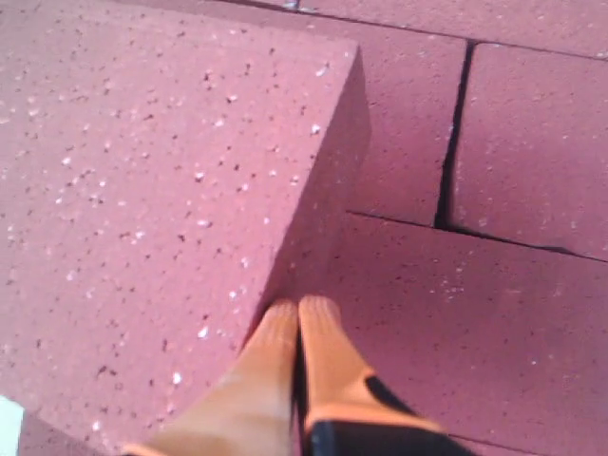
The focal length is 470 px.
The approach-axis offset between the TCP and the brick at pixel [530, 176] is 163mm.
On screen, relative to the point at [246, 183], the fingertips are lower.
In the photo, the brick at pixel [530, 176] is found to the right of the gripper.
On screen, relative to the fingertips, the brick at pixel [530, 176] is higher.
